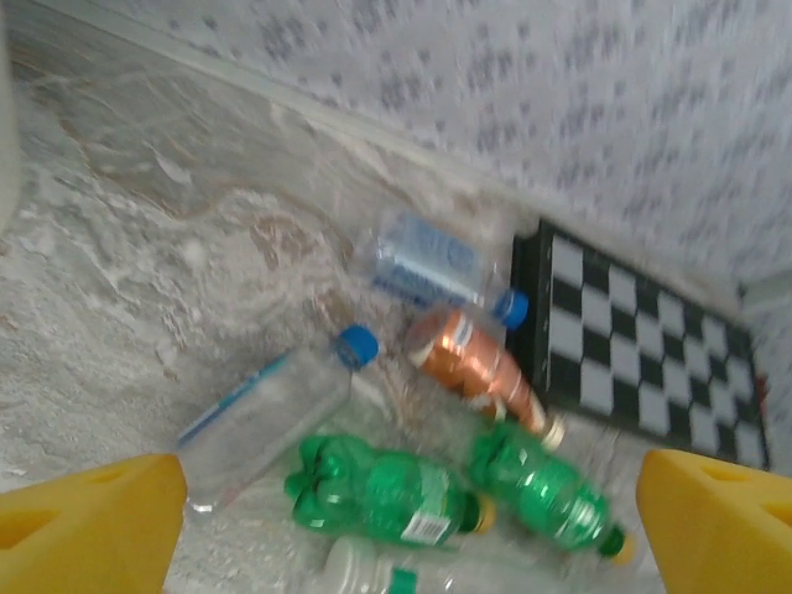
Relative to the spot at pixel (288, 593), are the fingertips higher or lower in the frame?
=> Higher
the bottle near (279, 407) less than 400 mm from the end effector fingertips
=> Yes
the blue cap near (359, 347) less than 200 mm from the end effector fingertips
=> No
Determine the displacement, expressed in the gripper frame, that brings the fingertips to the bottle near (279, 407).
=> 82 mm to the left, 126 mm down and 180 mm forward
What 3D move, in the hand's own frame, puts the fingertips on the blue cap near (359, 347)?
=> 34 mm to the left, 111 mm down and 230 mm forward
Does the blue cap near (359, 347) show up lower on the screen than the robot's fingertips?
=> No
